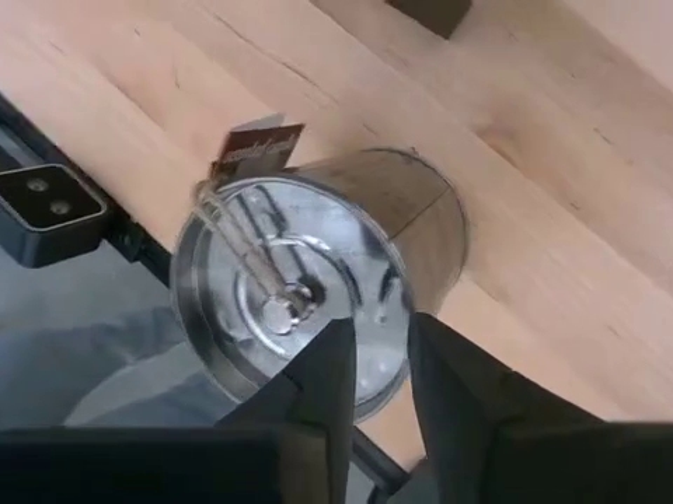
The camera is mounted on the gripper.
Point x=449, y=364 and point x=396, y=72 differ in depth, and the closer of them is point x=449, y=364.
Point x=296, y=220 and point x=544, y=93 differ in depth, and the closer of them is point x=296, y=220.
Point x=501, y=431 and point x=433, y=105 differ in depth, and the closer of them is point x=501, y=431.
